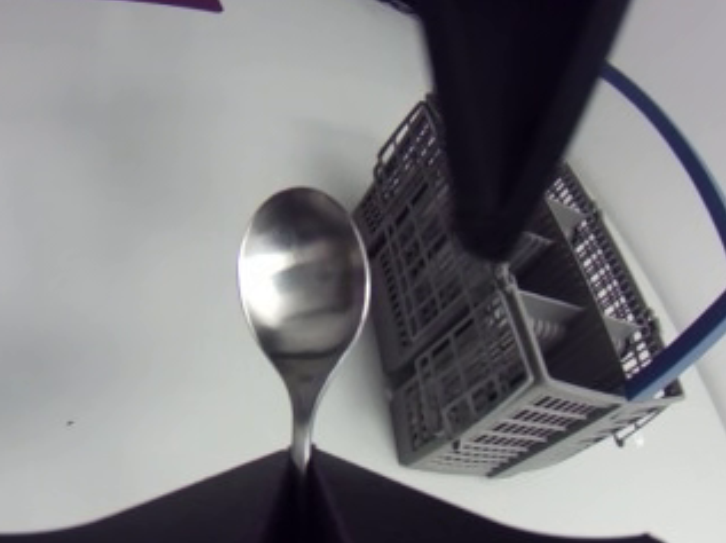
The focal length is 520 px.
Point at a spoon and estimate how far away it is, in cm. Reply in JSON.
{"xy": [298, 262], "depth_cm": 10.9}
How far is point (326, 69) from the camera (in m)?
0.543
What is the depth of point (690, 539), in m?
0.375
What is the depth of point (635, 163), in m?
0.640
